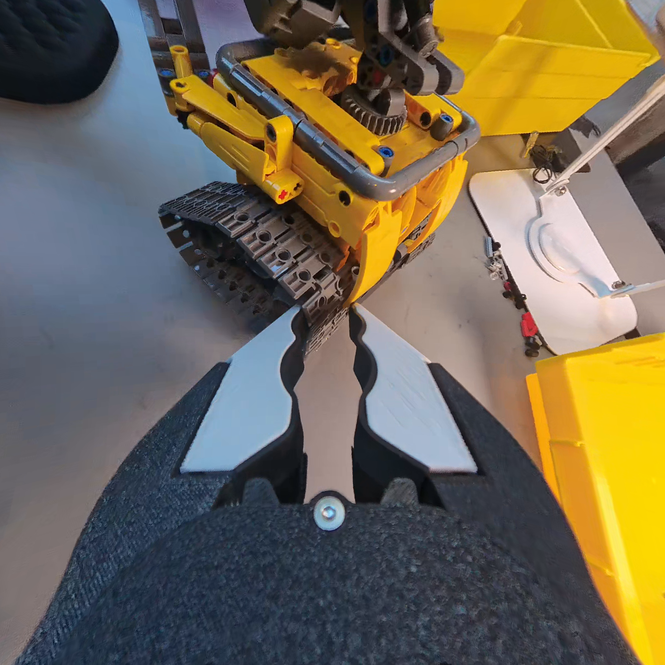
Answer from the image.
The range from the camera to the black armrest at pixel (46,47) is 0.197 metres.
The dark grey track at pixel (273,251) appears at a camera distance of 0.125 metres.
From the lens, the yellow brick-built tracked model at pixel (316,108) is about 0.108 metres away.
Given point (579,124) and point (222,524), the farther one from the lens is point (579,124).
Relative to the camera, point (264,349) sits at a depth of 0.100 metres.
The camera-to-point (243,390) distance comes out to 0.083 metres.
